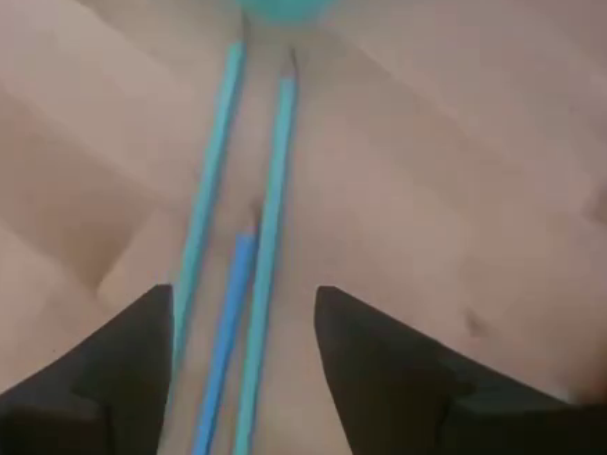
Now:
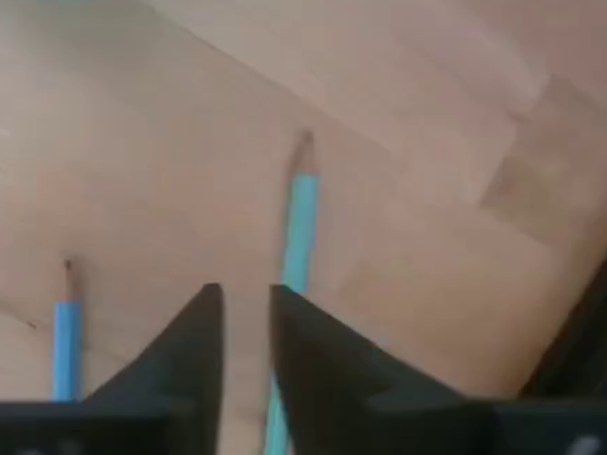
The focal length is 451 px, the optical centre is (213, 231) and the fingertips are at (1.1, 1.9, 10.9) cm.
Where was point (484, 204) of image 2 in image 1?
[585, 215]
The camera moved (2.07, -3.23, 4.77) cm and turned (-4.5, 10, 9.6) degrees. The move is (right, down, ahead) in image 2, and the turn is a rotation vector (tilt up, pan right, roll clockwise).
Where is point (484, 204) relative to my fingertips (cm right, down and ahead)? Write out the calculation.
Match in image 1: (585, 215)
Lens distortion: small
With the camera's turn undone = (585, 215) rotated by (4.5, -10, -9.6) degrees = (462, 134)
Disparity in y = 134 - 204 = -70 px
Pixels from centre = 134 - 231 = -97 px
Depth = (focal length * move down - pixels from centre * move ahead) / disparity = (451 * (-3.23) - (-97) * 4.77) / (-70) = (-1456.73 - (-462.69)) / (-70) = -994.04 / (-70) = 14.2 cm
Right of the camera = (x - centre x) * depth / focal length = (484 - 213) * 14.2 / 451 = 8.5 cm
Down from the camera = (y - centre y) * depth / focal length = (204 - 231) * 14.2 / 451 = -0.9 cm
From the fingertips = (right, down, depth) - fingertips = (8.5, -0.9, 14.2) - (1.1, 1.9, 10.9) = (7.4, -2.8, 3.3) cm
Between the fingers? no
